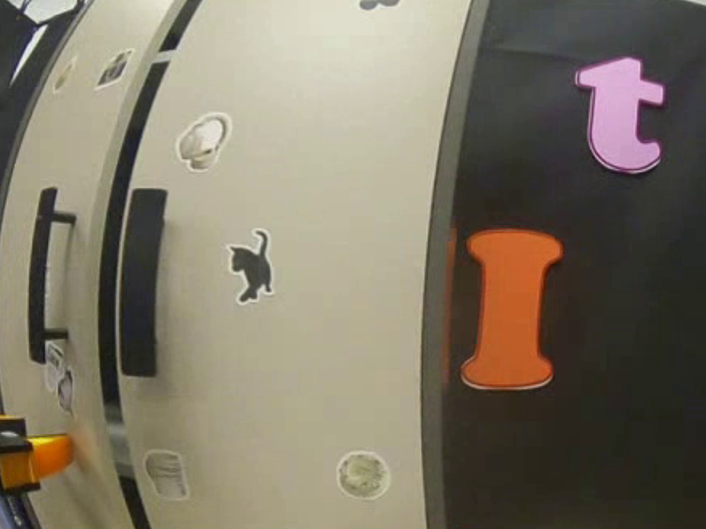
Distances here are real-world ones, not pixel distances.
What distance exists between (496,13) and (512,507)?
111.6cm

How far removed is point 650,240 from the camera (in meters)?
0.88

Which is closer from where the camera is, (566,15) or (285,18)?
(285,18)

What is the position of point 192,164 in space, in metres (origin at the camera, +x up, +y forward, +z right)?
(0.092, 0.418, -0.144)

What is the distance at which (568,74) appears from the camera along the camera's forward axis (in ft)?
3.02

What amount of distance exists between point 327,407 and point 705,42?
122.1cm

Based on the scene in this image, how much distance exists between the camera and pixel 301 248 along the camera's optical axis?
1.371 ft

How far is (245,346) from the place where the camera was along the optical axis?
1.347 feet

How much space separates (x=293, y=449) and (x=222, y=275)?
16.3cm

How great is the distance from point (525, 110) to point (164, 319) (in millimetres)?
785

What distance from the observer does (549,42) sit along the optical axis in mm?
931

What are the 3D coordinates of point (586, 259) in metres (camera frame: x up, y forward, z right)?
(0.014, 0.887, 0.430)

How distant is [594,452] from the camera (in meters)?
0.84

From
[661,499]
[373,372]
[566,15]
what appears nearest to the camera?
[373,372]

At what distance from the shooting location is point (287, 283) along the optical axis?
0.42 metres

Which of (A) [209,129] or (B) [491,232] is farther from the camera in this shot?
(B) [491,232]

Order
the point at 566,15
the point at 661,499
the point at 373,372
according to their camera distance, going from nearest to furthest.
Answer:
the point at 373,372 → the point at 661,499 → the point at 566,15

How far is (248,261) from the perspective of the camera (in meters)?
0.42

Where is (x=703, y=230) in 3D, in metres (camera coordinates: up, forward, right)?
(0.095, 0.867, 0.696)

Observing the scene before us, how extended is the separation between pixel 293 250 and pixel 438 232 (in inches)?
4.71

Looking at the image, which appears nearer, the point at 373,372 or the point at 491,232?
the point at 373,372

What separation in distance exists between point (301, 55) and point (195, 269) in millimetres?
217

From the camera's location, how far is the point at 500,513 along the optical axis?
84.5cm
